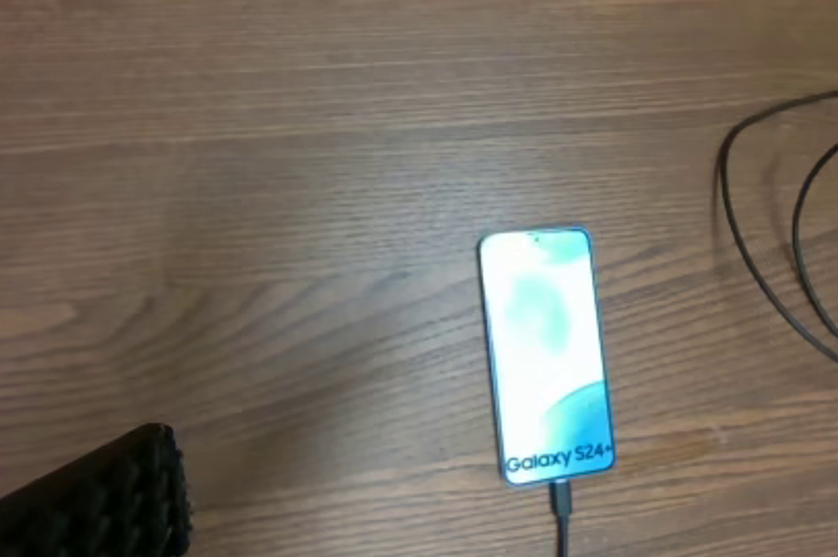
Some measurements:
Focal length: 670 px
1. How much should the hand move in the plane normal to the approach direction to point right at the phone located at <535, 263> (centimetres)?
right by 1.8; down by 14.3
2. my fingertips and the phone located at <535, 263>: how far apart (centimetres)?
34.2
